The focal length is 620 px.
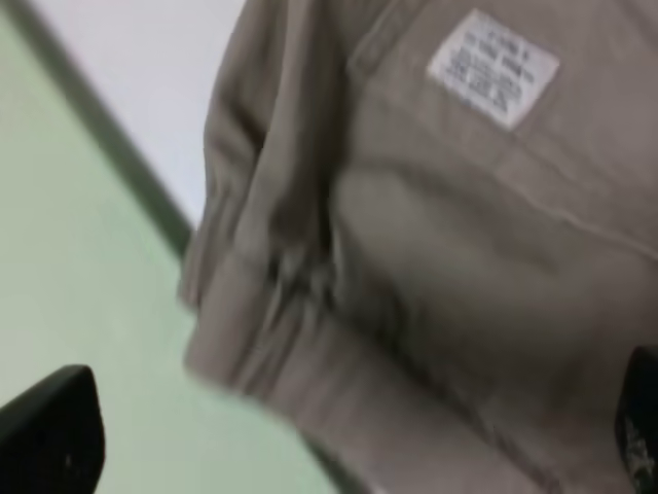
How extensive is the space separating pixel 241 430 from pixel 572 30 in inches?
7.22

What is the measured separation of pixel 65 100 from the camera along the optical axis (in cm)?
24.9

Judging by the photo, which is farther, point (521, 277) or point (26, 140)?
point (26, 140)

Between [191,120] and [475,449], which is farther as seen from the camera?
[191,120]

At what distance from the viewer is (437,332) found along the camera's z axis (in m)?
0.211

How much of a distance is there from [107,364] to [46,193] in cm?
7.2

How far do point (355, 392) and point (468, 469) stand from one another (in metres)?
0.043

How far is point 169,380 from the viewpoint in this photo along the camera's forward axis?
24.6cm

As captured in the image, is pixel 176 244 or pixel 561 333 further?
pixel 176 244

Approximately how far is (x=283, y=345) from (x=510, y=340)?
74 mm

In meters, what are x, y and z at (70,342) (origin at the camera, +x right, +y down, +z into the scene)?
(-0.103, 0.039, 0.253)

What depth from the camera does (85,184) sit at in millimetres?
249

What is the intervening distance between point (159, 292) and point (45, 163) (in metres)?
0.070

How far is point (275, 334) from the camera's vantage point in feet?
0.663

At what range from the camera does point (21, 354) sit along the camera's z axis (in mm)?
257

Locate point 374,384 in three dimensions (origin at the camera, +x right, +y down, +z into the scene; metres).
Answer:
(0.015, 0.046, 0.203)

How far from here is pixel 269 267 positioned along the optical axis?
0.658 feet

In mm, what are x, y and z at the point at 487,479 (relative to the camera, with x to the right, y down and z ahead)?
(50, 74, 198)

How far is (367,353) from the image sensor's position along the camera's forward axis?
8.10 inches

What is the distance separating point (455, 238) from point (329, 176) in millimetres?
48

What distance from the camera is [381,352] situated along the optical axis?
20.9 cm
